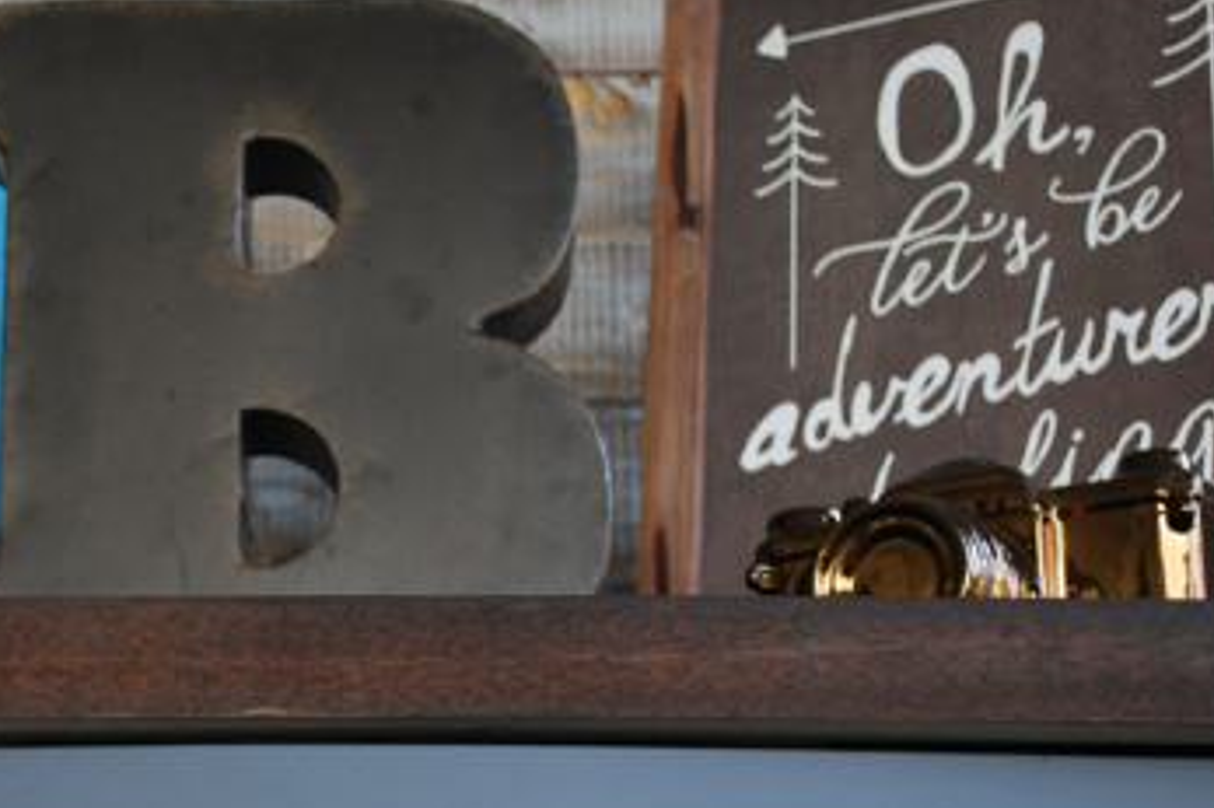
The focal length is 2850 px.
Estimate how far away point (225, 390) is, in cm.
83.0
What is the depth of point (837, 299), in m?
1.048
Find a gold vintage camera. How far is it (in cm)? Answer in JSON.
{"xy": [1012, 536], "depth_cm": 82.9}
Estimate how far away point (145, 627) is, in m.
0.695
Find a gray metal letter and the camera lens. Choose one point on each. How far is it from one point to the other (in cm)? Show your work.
Gray metal letter: at (306, 334), depth ~ 83.3 cm
Camera lens: at (921, 554), depth ~ 79.0 cm
Gap across the image ~ 18.4 cm
Depth gap = 83.3 - 79.0 = 4.3 cm
Total distance = sqrt(gap across the image**2 + depth gap**2) = sqrt(18.4**2 + 4.3**2) = 18.9 cm
